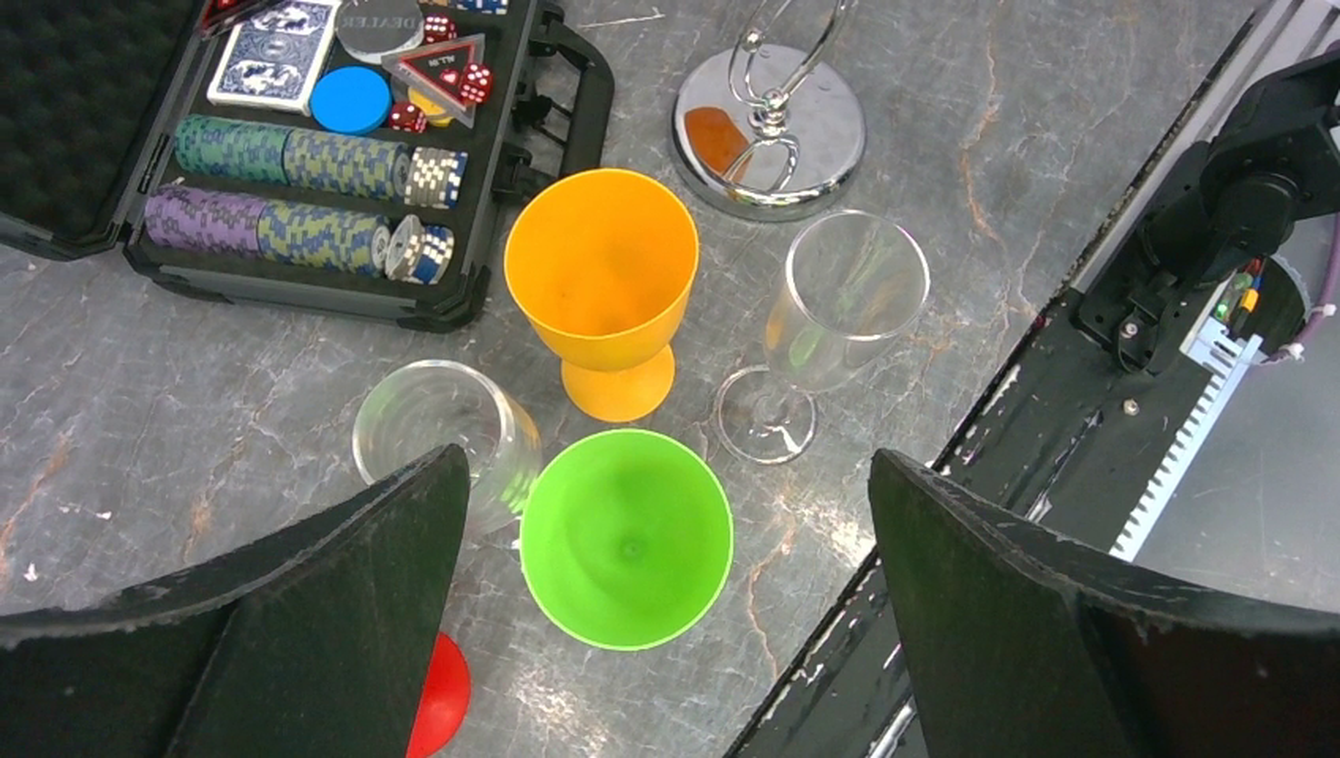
| the blue disc aperture needed | 2 inches. |
| sensor-to-blue disc distance | 17 inches. |
